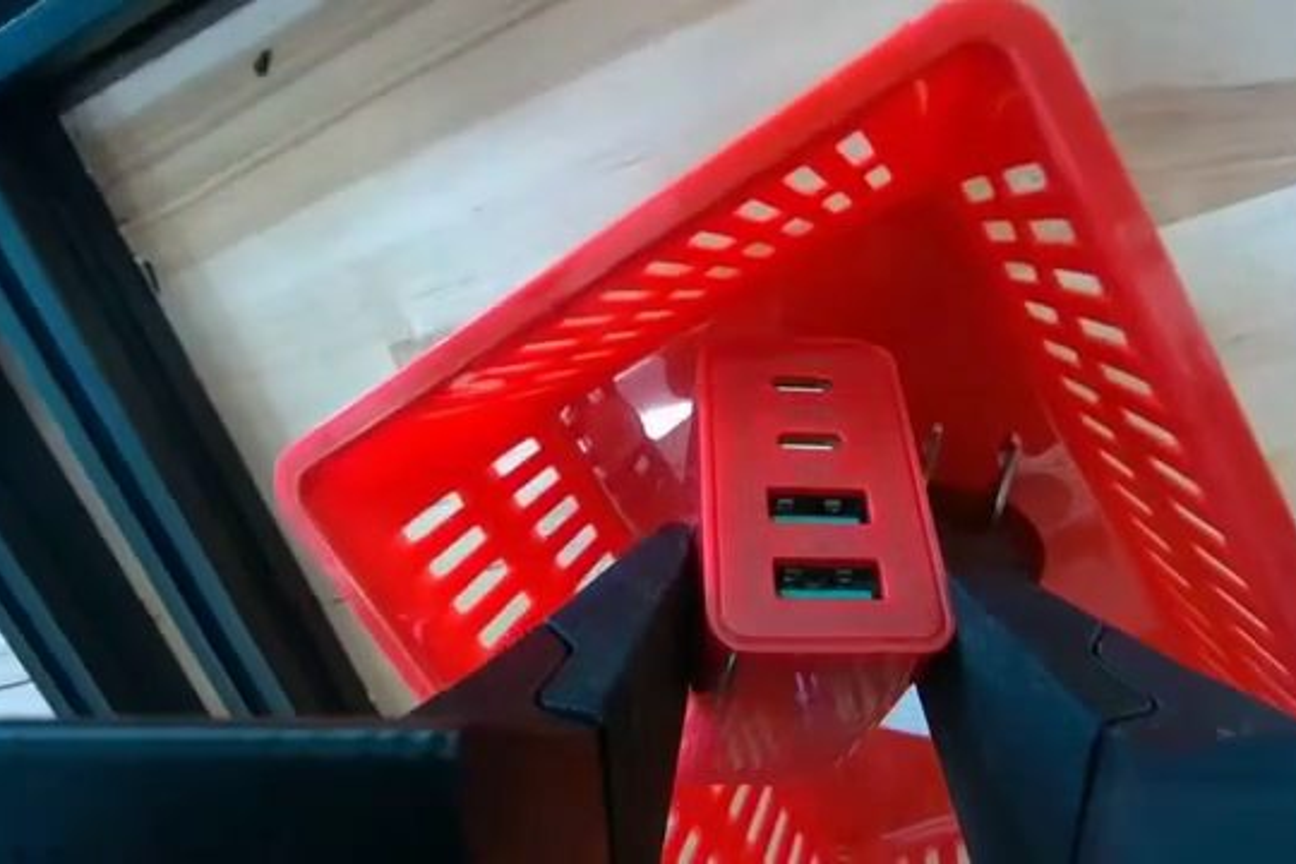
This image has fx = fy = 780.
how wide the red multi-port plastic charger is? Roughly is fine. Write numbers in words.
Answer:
three centimetres
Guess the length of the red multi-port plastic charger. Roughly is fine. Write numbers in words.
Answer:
six centimetres
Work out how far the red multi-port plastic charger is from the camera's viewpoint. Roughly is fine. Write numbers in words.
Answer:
nine centimetres
